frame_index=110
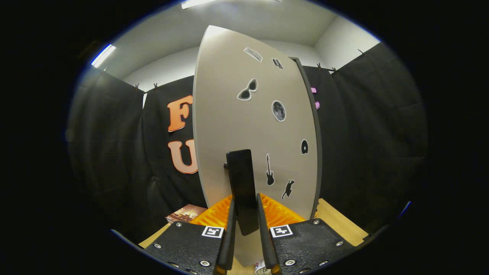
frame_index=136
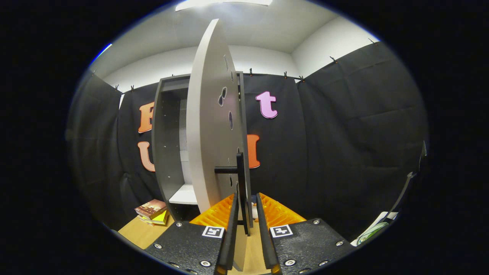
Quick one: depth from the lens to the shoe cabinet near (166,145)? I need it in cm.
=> 47.9
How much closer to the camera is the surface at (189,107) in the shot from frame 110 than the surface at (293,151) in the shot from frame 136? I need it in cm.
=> 18.6
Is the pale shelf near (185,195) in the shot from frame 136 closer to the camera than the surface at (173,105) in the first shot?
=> yep
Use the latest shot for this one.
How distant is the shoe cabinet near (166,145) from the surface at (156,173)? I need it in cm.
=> 16.6
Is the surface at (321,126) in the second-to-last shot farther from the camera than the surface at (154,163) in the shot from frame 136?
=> yep
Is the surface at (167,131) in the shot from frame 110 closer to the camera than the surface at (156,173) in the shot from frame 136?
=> nope
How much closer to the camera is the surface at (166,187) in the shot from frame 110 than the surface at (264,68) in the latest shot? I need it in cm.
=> 36.6
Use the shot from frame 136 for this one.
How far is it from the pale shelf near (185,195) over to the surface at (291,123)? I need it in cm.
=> 100.2
